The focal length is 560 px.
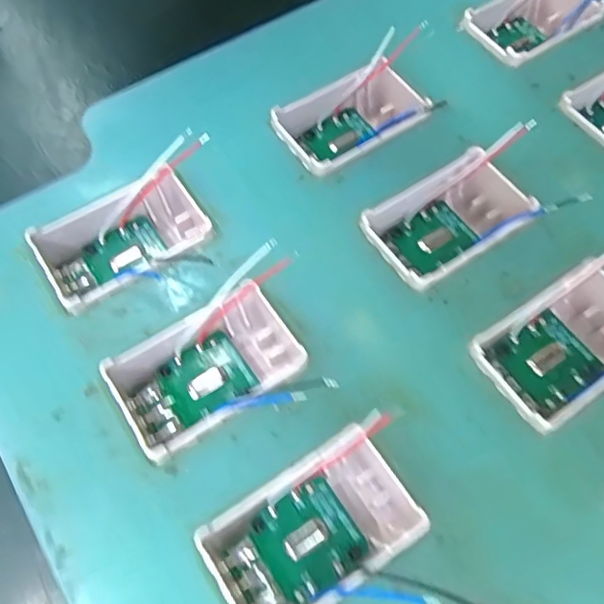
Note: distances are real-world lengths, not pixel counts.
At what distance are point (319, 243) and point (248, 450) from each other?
0.04 m

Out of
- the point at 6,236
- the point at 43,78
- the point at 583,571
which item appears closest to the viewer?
the point at 583,571

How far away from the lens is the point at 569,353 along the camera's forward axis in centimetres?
10.6

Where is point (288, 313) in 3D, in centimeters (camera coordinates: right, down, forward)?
(-0.3, 0.2, 10.1)

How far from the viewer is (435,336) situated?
100 millimetres

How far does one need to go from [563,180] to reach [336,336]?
59mm

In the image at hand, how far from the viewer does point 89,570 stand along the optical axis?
8.3 cm

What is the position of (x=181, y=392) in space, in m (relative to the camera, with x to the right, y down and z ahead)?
(-0.022, 0.017, 0.103)

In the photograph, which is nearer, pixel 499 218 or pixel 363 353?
pixel 363 353

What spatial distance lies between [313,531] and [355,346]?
32 millimetres

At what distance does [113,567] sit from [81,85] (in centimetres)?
24.4

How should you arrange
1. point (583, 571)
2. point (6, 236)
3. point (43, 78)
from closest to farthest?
point (583, 571) < point (6, 236) < point (43, 78)

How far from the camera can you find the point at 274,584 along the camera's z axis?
0.292ft

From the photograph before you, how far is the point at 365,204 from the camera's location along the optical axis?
0.11 m

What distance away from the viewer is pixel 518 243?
10.7cm

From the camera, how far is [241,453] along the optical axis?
90 mm

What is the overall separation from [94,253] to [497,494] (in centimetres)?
8.8

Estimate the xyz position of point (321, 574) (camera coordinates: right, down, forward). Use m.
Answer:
(0.003, 0.044, 0.090)

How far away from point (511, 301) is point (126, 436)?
72mm

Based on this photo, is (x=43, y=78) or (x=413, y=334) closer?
(x=413, y=334)

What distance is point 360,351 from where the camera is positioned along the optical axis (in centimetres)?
9.9

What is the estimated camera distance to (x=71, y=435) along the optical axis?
9.1 cm

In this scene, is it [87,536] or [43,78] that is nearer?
[87,536]
